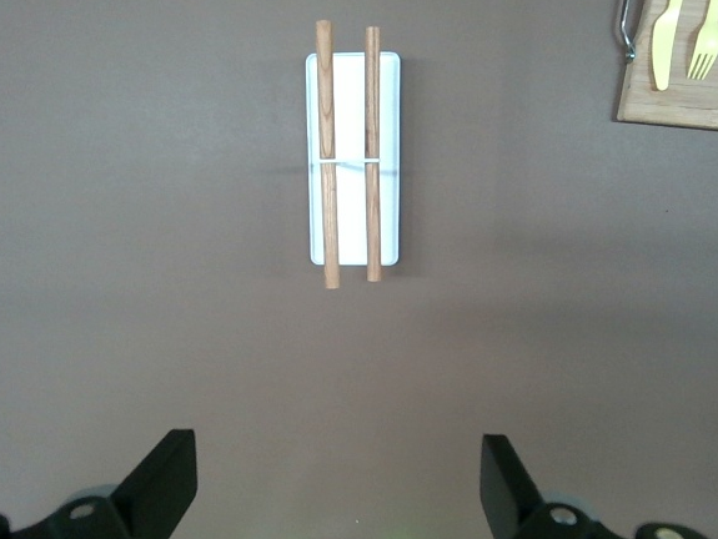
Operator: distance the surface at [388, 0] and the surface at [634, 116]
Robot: 30.0 centimeters
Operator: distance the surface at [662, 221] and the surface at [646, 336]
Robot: 14.2 centimeters
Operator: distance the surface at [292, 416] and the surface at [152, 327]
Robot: 21.4 centimeters
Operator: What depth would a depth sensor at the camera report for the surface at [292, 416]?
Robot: 63.7 centimeters
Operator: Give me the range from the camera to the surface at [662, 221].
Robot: 55.9 centimeters
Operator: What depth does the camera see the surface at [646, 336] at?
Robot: 58.6 centimeters
